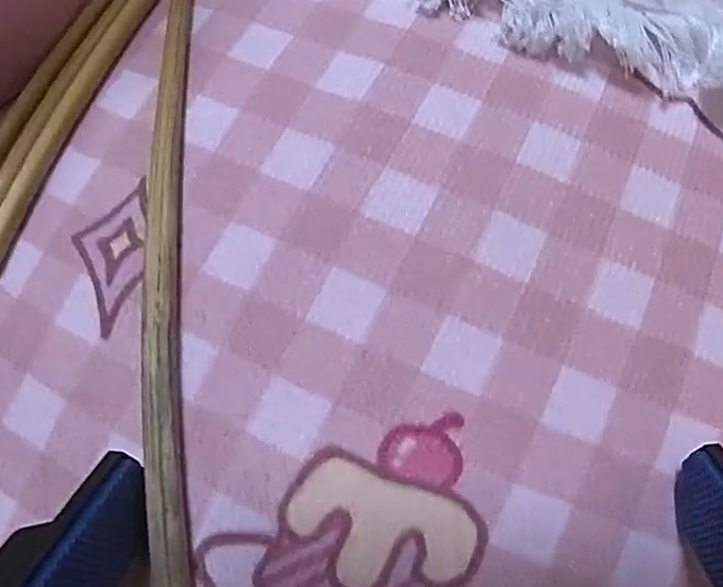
[request] 30 cm — is the surface at (322, 419) closer than that to the camera? True or false?
[reply] true
[request] Is the surface at (160, 319) nearer than 30 cm to the camera or not? True or false?
[reply] true
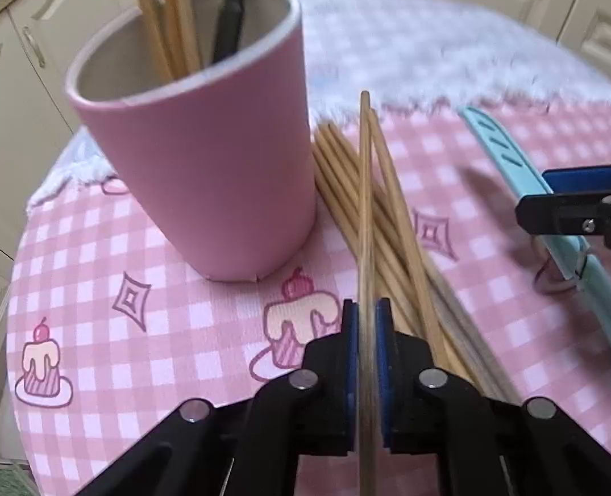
[request] 30 cm — is the surface at (591, 183) closer than that to the camera? True or false?
[reply] true
[request] Is the surface at (178, 240) nearer than 30 cm to the camera or not? True or false?
[reply] true
